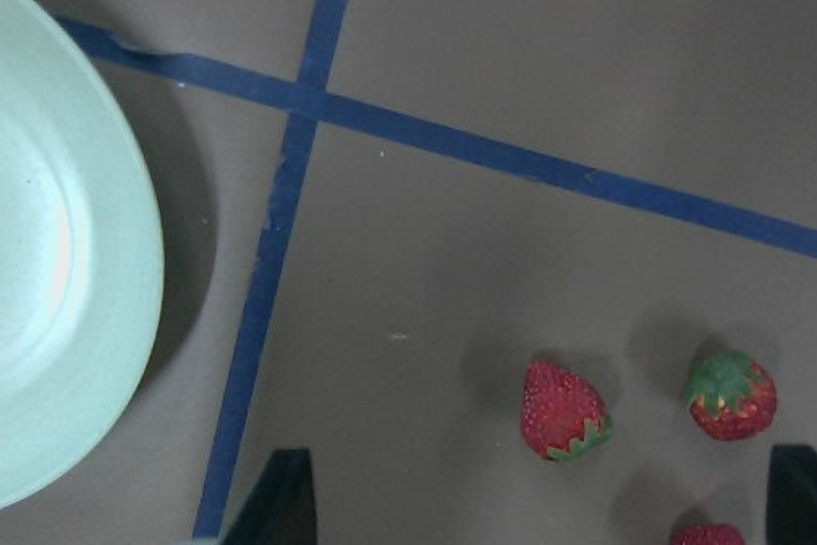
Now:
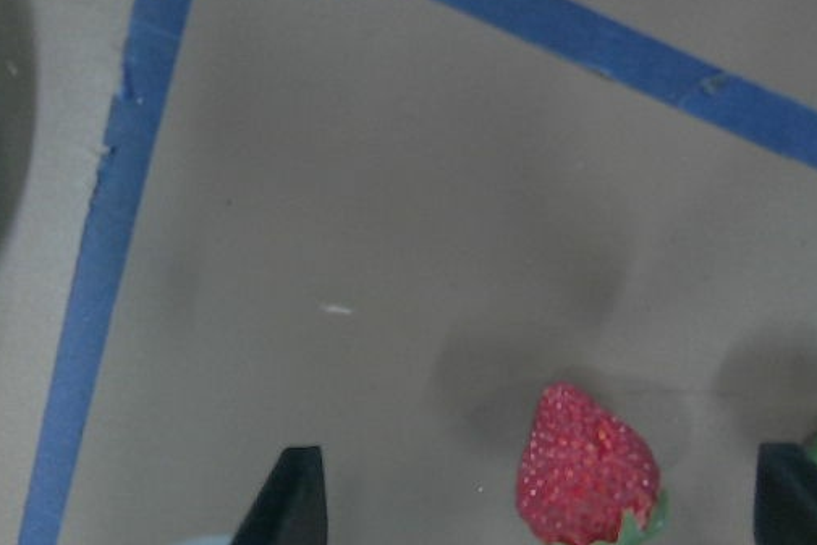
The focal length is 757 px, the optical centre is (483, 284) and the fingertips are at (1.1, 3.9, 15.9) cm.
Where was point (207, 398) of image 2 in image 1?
[319, 406]
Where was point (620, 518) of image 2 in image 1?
[583, 425]
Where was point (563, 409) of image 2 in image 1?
[541, 373]
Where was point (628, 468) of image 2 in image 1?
[583, 396]
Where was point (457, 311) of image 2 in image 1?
[470, 326]
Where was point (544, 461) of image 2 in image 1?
[534, 403]
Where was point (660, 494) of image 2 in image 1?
[606, 414]
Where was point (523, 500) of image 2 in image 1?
[525, 428]
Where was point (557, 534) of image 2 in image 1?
[548, 442]
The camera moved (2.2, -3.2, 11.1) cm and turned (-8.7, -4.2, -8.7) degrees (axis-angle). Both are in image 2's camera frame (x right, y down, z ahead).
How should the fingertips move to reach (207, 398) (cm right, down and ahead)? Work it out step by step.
Same point in image 1: (319, 406)
Lens distortion: small
Corrected for the turn = (319, 406) rotated by (8.7, 4.2, 8.7) degrees = (370, 268)
Disparity in x = 370 - 207 = 163 px
Pixels from centre = 370 - 483 = -113 px
Depth = (focal length * move right - pixels from centre * move ahead) / disparity = (757 * 2.2 - (-113) * 11.1) / 163 = (1665.4 - (-1254.3)) / 163 = 2919.7 / 163 = 17.9 cm
Right of the camera = (x - centre x) * depth / focal length = (207 - 483) * 17.9 / 757 = -6.5 cm
Down from the camera = (y - centre y) * depth / focal length = (398 - 284) * 17.9 / 757 = 2.7 cm
Offset = (right, down, depth) - fingertips = (-6.5, 2.7, 17.9) - (1.1, 3.9, 15.9) = (-7.6, -1.2, 2.0) cm
Between the fingers? no
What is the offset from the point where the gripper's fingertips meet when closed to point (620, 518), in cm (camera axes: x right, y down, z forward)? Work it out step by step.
Same point in image 1: (583, 425)
Lens distortion: small
Corrected for the turn = (583, 425) rotated by (8.7, 4.2, 8.7) degrees = (624, 327)
Disparity in y = 327 - 518 = -191 px
Pixels from centre = 327 - 284 = 43 px
Depth = (focal length * move down - pixels from centre * move ahead) / disparity = (757 * (-3.2) - 43 * 11.1) / (-191) = (-2422.4 - 477.3) / (-191) = -2899.7 / (-191) = 15.2 cm
Right of the camera = (x - centre x) * depth / focal length = (620 - 483) * 15.2 / 757 = 2.8 cm
Down from the camera = (y - centre y) * depth / focal length = (518 - 284) * 15.2 / 757 = 4.7 cm
Offset = (right, down, depth) - fingertips = (2.8, 4.7, 15.2) - (1.1, 3.9, 15.9) = (1.7, 0.8, -0.7) cm
Between the fingers? yes
